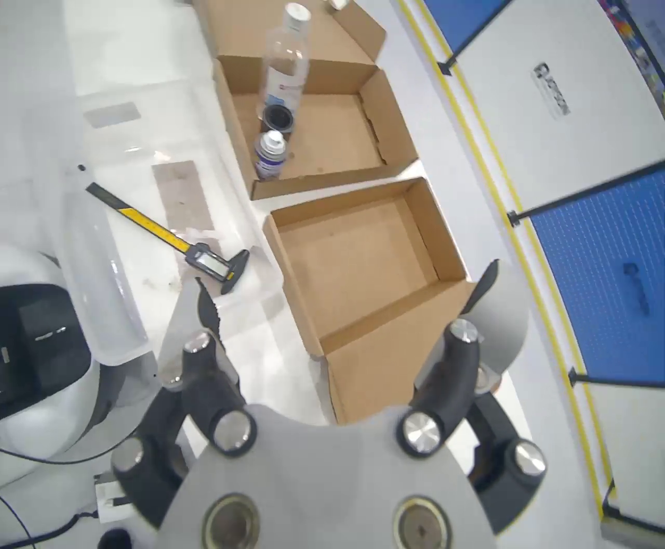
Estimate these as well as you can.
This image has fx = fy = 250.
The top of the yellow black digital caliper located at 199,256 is 0.018 meters above the tabletop.
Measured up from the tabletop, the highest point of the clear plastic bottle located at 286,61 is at 0.181 meters.
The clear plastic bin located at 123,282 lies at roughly 0.317 meters from the camera.
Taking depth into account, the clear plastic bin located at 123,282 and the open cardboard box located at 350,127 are 0.480 meters apart.
